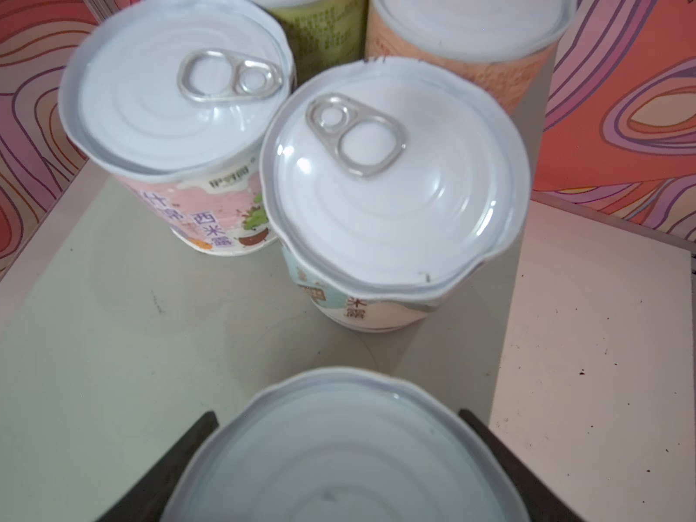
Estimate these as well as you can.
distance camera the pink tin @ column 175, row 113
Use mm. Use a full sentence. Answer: The range from the camera to the pink tin @ column 175, row 113 is 90 millimeters.
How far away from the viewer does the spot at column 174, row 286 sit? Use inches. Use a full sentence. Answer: The estimated depth of the spot at column 174, row 286 from the camera is 5.2 inches.
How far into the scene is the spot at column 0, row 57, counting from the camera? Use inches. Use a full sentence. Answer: The distance from the camera to the spot at column 0, row 57 is 17.3 inches.
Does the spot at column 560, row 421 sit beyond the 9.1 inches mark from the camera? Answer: yes
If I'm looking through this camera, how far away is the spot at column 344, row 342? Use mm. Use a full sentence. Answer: Measured from the camera, the spot at column 344, row 342 is 129 millimeters away.
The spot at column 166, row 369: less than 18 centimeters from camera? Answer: yes
